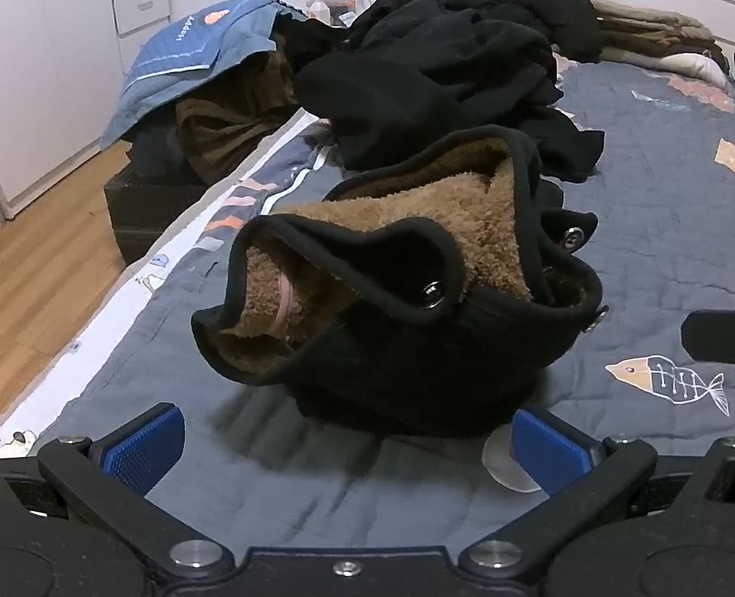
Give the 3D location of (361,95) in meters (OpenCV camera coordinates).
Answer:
(-0.008, -0.294, 0.699)

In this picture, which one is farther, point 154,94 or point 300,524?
point 154,94

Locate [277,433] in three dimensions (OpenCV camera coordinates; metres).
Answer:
(-0.069, 0.105, 0.382)

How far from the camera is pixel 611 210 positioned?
2.153ft

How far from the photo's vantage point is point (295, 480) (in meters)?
0.354

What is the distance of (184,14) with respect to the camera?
2.052m

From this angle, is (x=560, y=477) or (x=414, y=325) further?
(x=414, y=325)

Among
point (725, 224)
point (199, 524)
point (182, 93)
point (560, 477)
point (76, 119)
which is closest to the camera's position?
point (560, 477)

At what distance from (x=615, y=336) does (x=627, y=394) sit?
0.258 ft

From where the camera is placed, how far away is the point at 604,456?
97mm

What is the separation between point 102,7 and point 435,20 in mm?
1641

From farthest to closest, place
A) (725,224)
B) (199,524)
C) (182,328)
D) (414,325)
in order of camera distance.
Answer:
(725,224)
(182,328)
(199,524)
(414,325)

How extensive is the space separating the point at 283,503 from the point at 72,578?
0.314 m

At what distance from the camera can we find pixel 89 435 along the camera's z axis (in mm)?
359

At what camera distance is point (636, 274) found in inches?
21.47

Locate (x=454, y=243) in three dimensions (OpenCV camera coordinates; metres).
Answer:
(0.044, -0.027, 0.253)

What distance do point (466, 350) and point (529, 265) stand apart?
0.191 ft

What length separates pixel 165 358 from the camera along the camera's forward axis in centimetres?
43.2

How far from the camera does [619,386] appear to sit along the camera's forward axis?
16.44 inches

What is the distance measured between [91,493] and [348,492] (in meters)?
0.299

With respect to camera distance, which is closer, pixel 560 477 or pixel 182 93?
pixel 560 477

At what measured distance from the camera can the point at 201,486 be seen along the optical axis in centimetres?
34.7

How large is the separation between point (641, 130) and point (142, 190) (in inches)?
43.55
